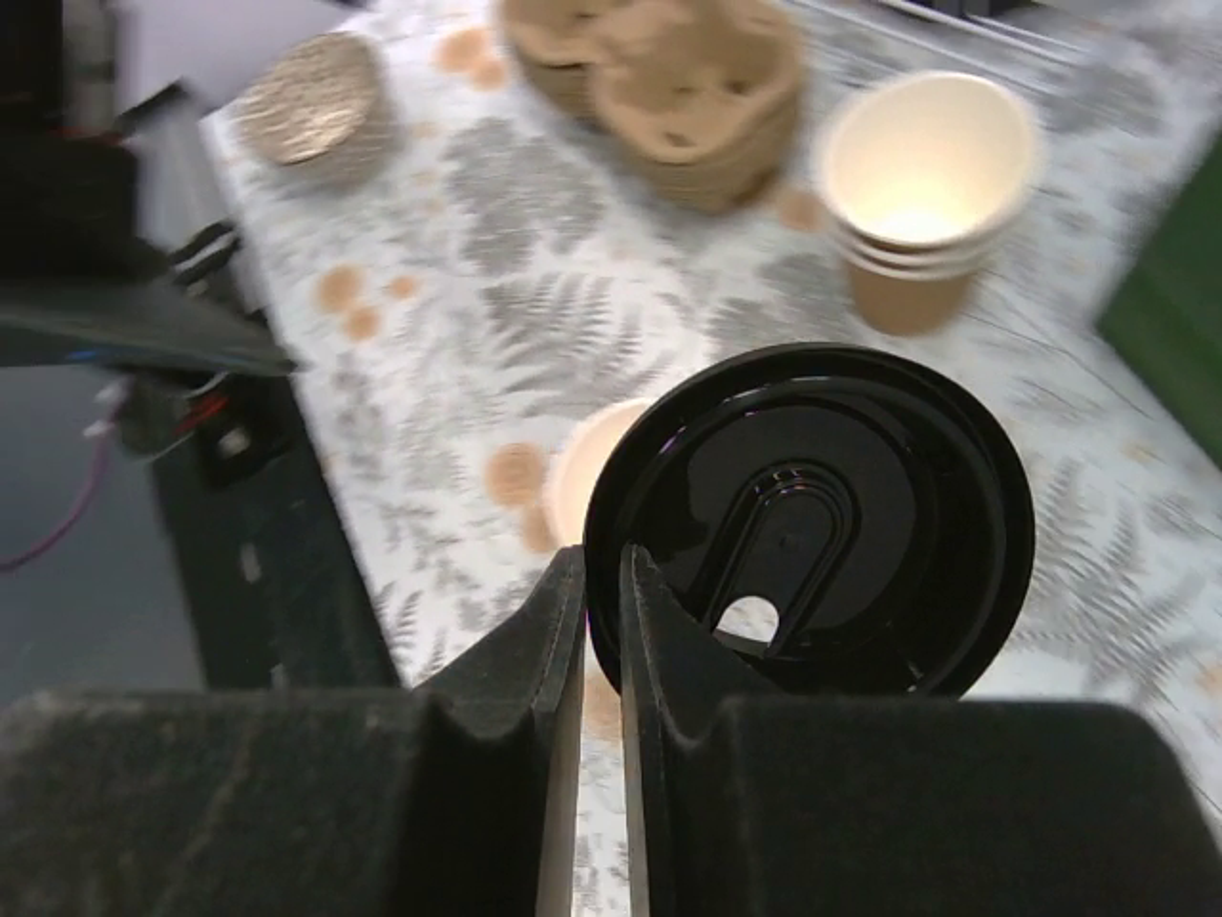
Question: Of the two sideways gaps around the lid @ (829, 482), is the gap to the left border the larger one?
Answer: yes

Question: Approaching the cup to sweep it over to the lid: come at it from the right or left, in camera terms?
Answer: left

Question: Sorting items by how far they are from the camera, closest first, does the cup come after the lid?
Answer: yes

Question: Does the left half of the photo contain more or less of the patterned bowl @ (316, 115) than the right half?
Answer: more

